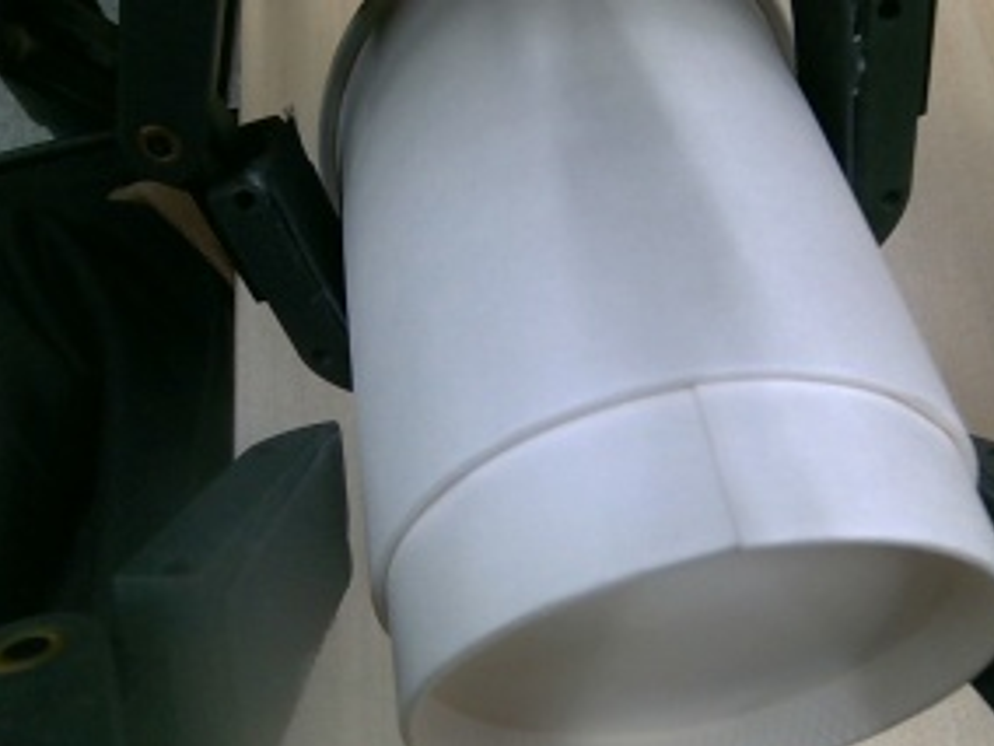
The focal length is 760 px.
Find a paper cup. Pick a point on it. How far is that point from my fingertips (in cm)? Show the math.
Where the fingertips would meet: pixel (611, 478), depth ~ 11.2 cm
Paper cup: pixel (635, 404), depth ~ 5.7 cm
Ahead = object depth - fingertip depth = 5.7 - 11.2 = -5.5 cm
Right of the fingertips ~ -0.3 cm
Down from the fingertips ~ -1.0 cm
Distance = sqrt(ahead**2 + right**2 + down**2) = sqrt((-5.5)**2 + (-0.3)**2 + (-1.0)**2) = 5.6 cm
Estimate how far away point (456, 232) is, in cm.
7.0
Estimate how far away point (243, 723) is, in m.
0.07
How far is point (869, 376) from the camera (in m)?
0.06
